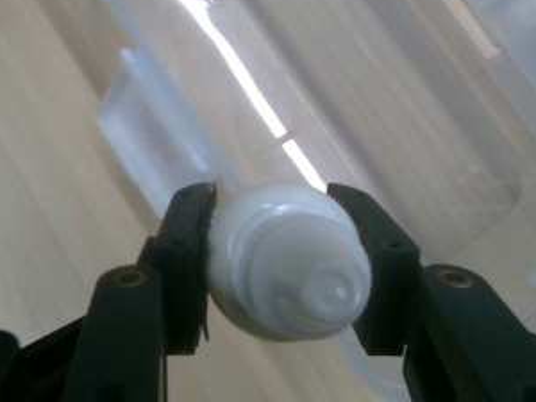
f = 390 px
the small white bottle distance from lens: 7.2cm
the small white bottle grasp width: 3.2cm
